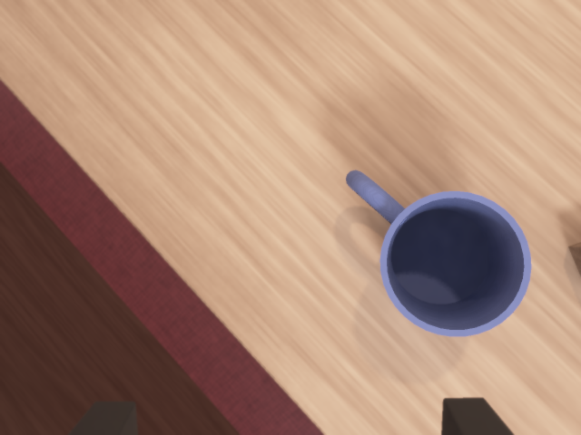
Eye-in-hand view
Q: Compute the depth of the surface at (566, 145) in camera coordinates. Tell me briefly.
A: Maybe 0.335 metres.
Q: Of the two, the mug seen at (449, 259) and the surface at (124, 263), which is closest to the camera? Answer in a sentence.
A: The mug seen at (449, 259) is closer to the camera.
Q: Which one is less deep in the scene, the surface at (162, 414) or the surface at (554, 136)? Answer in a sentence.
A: The surface at (554, 136) sits closer.
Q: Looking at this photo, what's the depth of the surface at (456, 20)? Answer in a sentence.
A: The camera is 0.351 metres from the surface at (456, 20).
